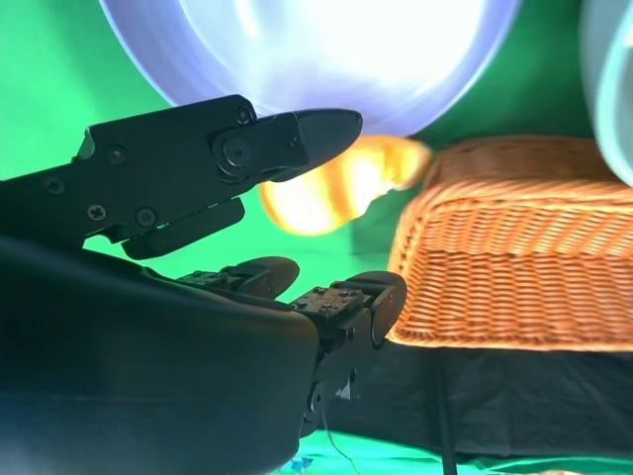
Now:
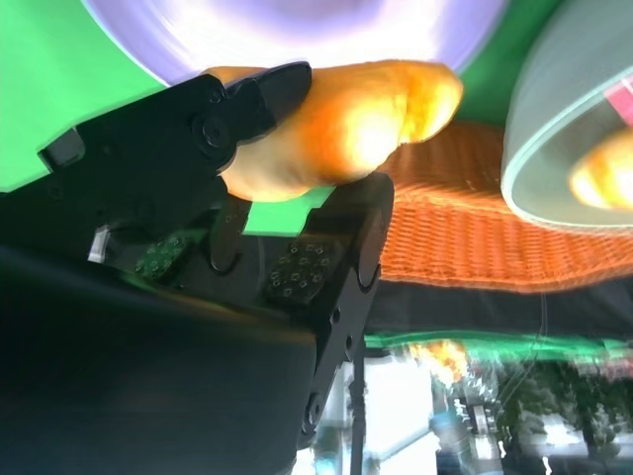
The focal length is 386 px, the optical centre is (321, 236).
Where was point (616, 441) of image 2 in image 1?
out of view
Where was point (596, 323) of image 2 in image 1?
out of view
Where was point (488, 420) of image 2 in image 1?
out of view
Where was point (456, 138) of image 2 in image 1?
[520, 148]
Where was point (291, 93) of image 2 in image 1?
on the gripper
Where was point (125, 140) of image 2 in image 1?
on the gripper
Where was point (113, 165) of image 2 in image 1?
on the gripper
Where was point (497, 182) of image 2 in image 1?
[586, 175]
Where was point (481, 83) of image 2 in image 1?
[535, 75]
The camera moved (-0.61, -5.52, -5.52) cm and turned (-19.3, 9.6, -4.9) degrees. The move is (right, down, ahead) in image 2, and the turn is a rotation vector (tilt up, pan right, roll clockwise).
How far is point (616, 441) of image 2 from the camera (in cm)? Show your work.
Match in image 1: out of view, so can't triangulate
Depth ≈ 347.6 cm
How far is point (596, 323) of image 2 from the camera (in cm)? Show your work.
Match in image 1: out of view, so can't triangulate
Depth ≈ 94.6 cm
